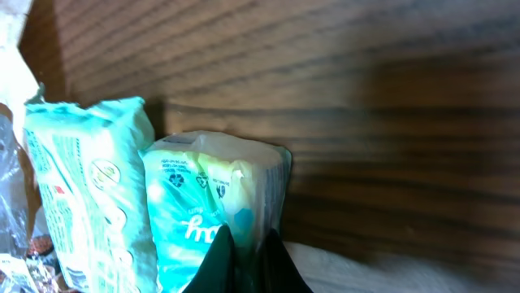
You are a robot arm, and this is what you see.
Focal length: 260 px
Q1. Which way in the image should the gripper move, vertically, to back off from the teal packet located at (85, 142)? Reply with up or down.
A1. down

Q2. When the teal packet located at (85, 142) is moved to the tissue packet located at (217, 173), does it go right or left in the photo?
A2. right

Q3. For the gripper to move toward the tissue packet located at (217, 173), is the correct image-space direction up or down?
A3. up

